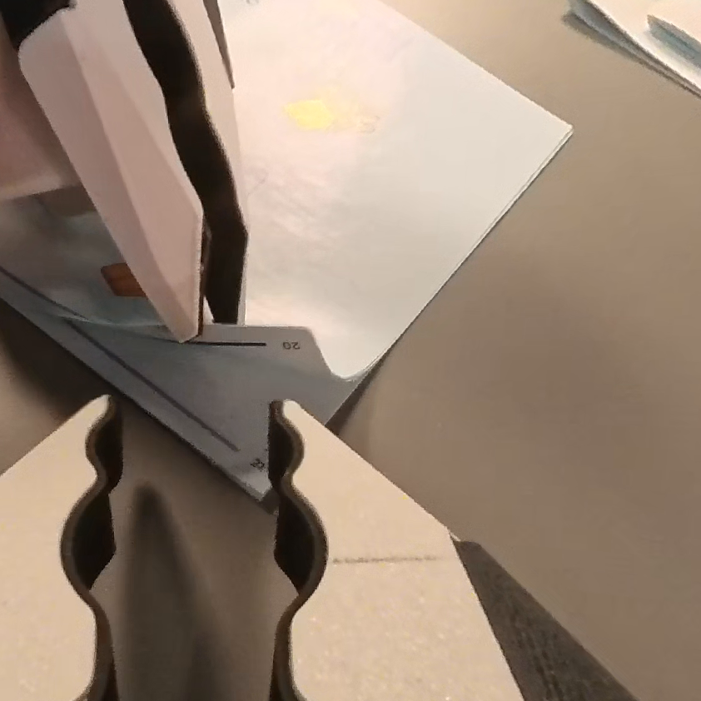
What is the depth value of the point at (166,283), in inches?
about 5.6 inches
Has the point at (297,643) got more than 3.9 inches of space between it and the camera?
no
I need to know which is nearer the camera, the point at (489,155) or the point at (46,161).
the point at (46,161)
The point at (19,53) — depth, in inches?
about 4.9 inches
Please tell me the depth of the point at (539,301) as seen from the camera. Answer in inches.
about 8.6 inches
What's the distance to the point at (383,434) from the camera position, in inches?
about 7.1 inches
